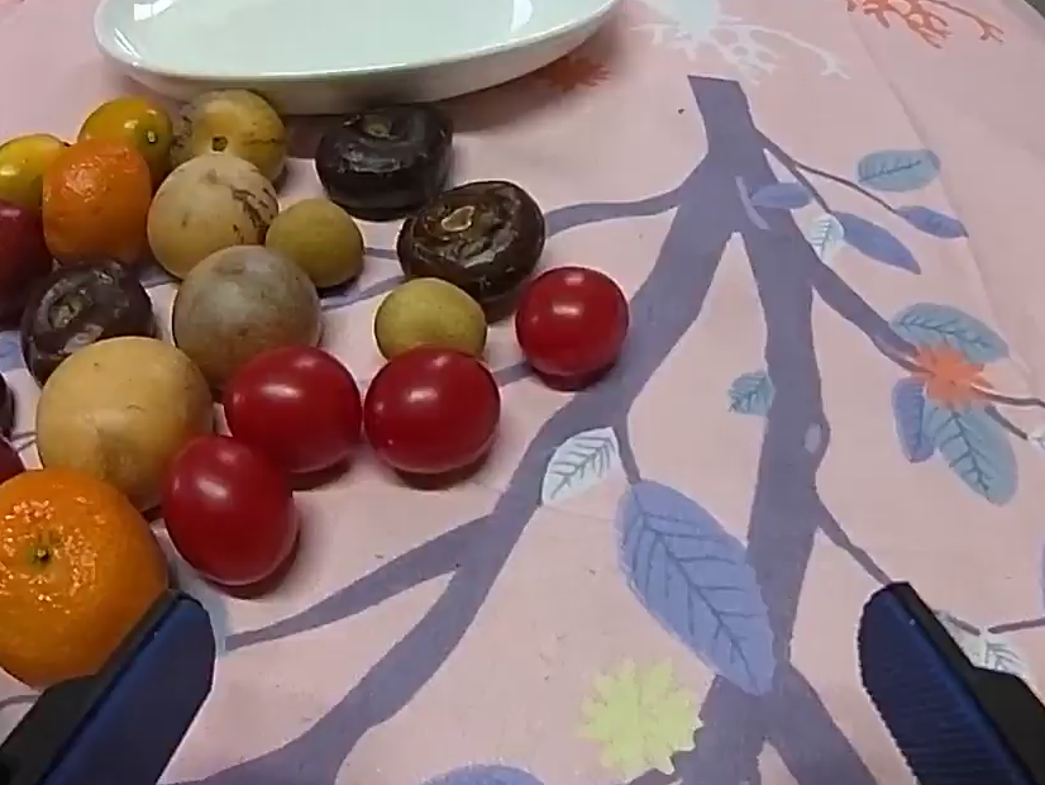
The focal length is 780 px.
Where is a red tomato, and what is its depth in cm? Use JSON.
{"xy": [433, 405], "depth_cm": 17.1}
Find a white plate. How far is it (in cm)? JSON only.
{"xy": [328, 5], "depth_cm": 35.3}
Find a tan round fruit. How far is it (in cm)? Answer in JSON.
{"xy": [130, 399], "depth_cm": 15.8}
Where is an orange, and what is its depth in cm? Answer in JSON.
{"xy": [60, 565], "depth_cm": 12.3}
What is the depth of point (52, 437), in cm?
15.5
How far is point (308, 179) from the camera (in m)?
0.262
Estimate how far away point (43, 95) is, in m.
0.306
